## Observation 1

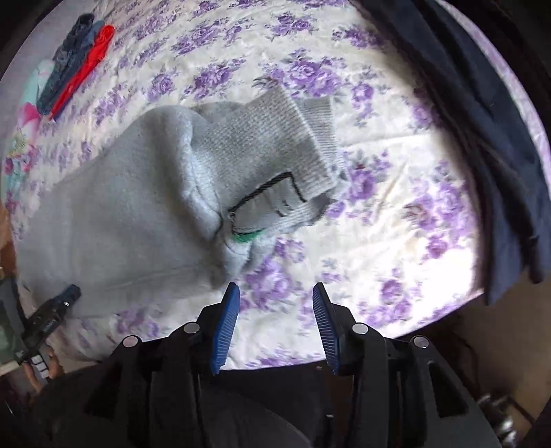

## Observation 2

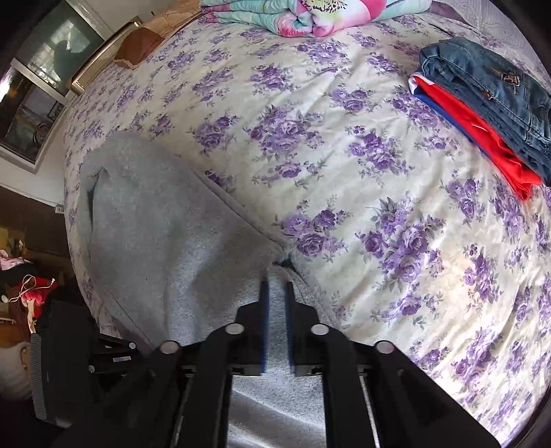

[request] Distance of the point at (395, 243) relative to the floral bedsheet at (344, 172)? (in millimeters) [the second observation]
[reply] 76 mm
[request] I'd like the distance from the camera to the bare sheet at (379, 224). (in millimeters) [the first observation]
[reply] It's about 146 mm away.
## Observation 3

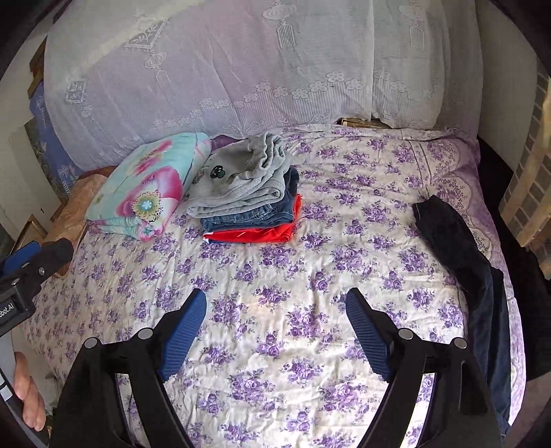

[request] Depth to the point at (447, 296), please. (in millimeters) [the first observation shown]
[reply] The point at (447, 296) sits about 140 mm away.
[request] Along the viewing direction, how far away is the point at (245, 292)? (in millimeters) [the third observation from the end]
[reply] It's roughly 169 mm from the lens.
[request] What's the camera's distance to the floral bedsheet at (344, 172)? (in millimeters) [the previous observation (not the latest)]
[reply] It's 178 mm away.
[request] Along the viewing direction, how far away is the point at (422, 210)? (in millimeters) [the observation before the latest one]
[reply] Roughly 153 mm from the viewpoint.
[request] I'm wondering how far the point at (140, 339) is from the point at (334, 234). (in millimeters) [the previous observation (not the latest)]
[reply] 214 mm or so.
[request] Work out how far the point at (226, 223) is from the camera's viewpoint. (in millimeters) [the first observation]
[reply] Somewhere near 145 mm.
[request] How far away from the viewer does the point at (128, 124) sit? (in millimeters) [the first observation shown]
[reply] It's roughly 192 mm from the lens.
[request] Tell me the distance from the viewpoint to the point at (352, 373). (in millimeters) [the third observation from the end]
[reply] 63 mm, roughly.
